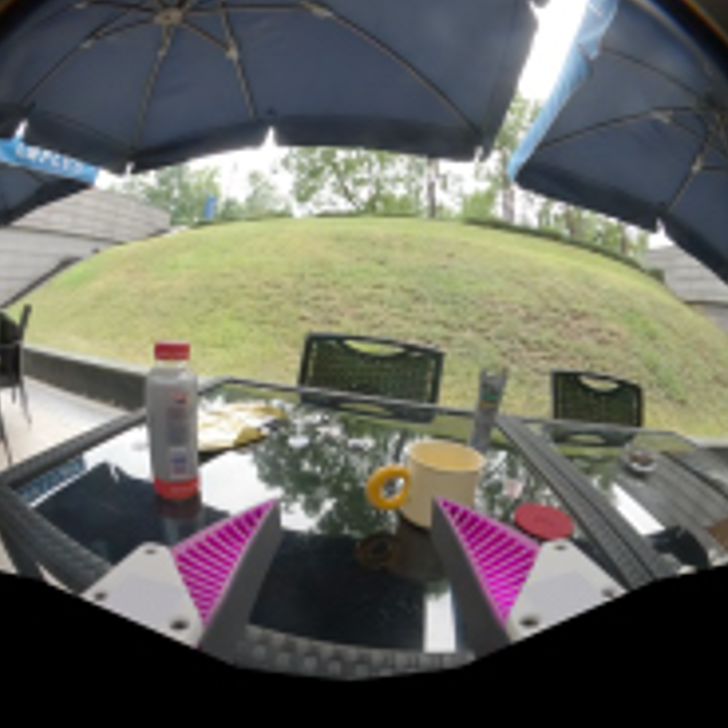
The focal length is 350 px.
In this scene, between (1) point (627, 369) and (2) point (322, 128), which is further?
(1) point (627, 369)

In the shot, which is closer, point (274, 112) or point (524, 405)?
point (274, 112)

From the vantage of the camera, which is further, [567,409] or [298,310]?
[298,310]

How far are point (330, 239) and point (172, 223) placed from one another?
3105 millimetres

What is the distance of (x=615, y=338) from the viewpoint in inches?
143.07

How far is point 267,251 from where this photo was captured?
15.091 feet

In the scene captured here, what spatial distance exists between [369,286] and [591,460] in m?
3.652

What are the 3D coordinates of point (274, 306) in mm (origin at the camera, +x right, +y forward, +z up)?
(-999, 3786, 651)

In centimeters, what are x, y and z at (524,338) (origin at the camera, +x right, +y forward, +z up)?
(178.3, 355.7, 28.8)

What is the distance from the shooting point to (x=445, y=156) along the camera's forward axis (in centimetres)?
159.1

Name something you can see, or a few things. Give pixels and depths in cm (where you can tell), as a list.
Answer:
- bottle [176,425]: 31.8 cm
- yellow cup [441,472]: 34.7 cm
- grass slope [381,274]: 423.7 cm
- dark glass table [85,528]

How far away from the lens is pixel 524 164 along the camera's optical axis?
1.400 metres

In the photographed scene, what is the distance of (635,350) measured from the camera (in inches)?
137.96

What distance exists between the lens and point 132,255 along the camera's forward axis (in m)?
4.766

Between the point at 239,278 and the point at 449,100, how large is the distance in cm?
349.4

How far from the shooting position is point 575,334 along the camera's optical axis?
3.644 metres

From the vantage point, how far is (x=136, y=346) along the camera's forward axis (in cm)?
334.1

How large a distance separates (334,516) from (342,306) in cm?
352.3
